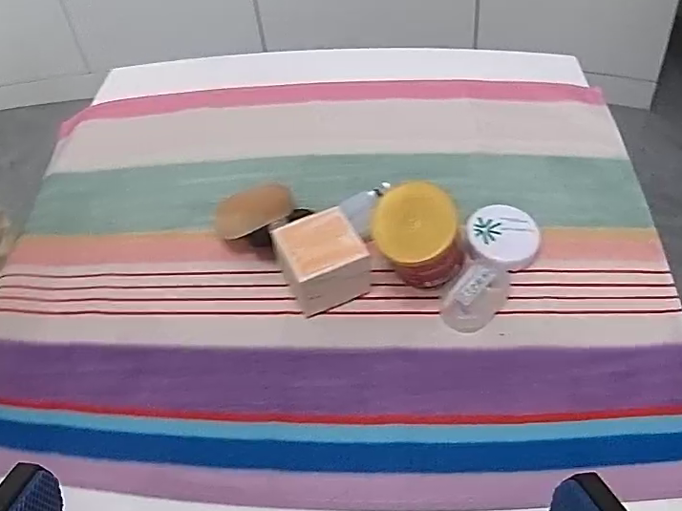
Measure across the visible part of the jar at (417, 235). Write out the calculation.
Physical span ≈ 5.8 cm
Edges: (371, 242), (461, 229)
Apparent span = √((461 − 371)² + (242 − 229)²) = 91 px
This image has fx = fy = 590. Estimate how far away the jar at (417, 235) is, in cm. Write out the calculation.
Depth = focal length × physical span / apparent span = 590 × 5.8 / 91 = 37.6 cm
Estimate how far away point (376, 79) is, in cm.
56.6
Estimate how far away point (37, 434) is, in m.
0.385
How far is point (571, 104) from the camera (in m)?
0.516
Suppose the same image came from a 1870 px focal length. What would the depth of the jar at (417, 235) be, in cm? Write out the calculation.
Depth = focal length × physical span / apparent span = 1870 × 5.8 / 91 = 119.2 cm
